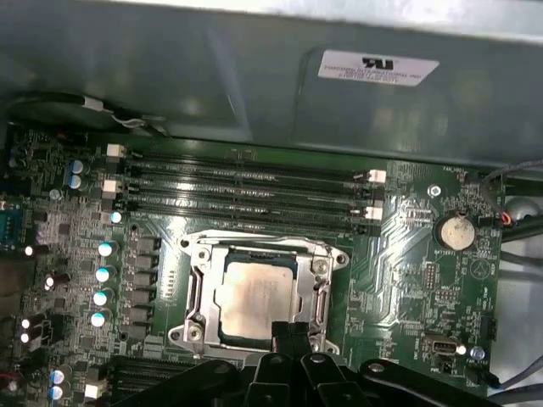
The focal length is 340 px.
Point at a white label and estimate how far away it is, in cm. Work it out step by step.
Pixel: (359, 67)
Edges: (322, 63), (429, 74)
Span in pixels = √((429 − 322)² + (74 − 63)²) = 108 px
True span ≈ 3.0 cm
Depth = focal length × true span ÷ span in pixels = 340 × 3.0 ÷ 108 = 9.4 cm
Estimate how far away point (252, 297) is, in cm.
19.4
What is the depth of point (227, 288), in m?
0.195
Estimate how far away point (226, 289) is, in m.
0.195
